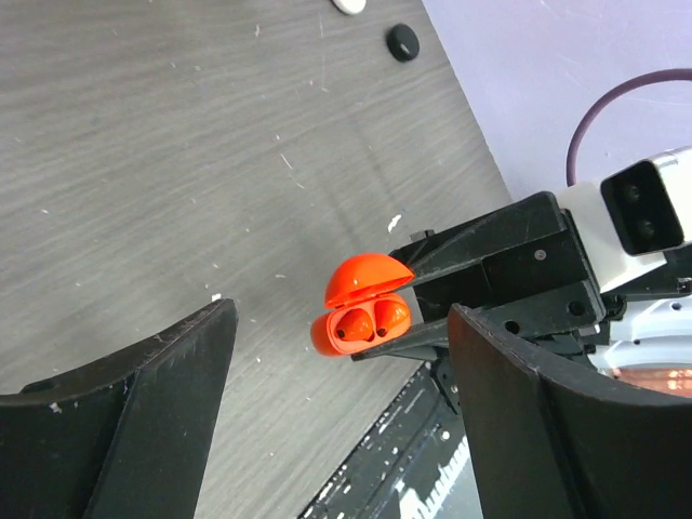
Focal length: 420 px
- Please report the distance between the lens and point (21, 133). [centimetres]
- 27.8 centimetres
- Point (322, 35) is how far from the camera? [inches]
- 18.8 inches
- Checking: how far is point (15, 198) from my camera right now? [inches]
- 10.6 inches
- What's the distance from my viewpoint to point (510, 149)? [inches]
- 27.5 inches
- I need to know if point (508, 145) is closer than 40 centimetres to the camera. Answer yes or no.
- no
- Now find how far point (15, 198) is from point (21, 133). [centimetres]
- 4.5 centimetres
